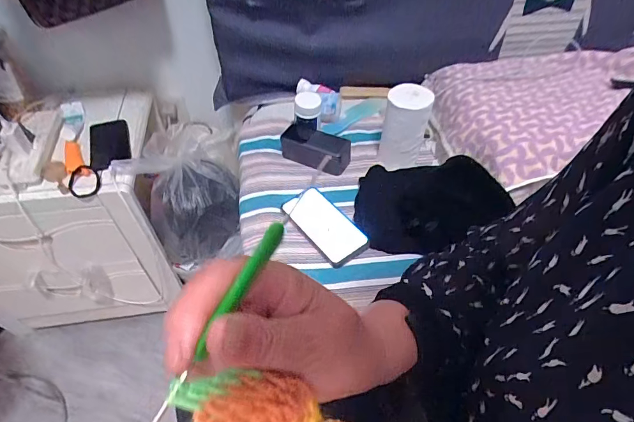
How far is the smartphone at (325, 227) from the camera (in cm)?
64.4
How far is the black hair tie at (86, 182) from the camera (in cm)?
79.0
